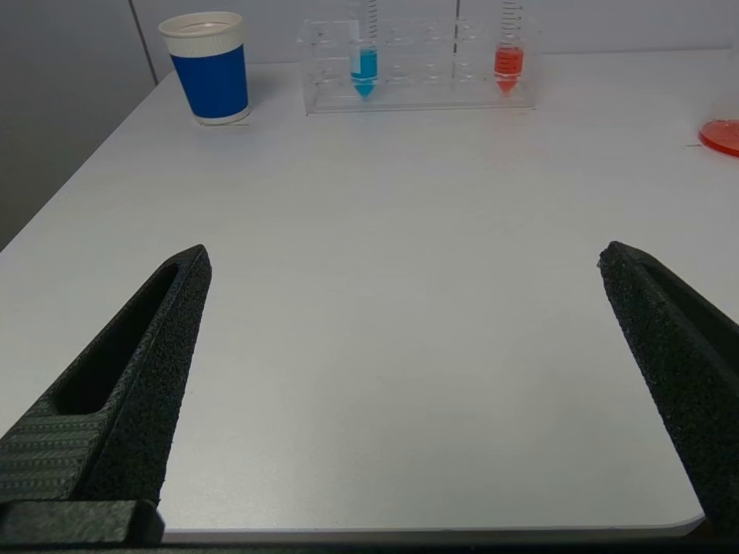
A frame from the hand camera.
> Which is more close to camera, pixel 20,338 or pixel 558,65?
pixel 20,338
> Is pixel 460,350 or is pixel 155,176 the farther one from the camera?
pixel 155,176
> Camera-wise, pixel 106,298 or pixel 543,371, which is closer?
pixel 543,371
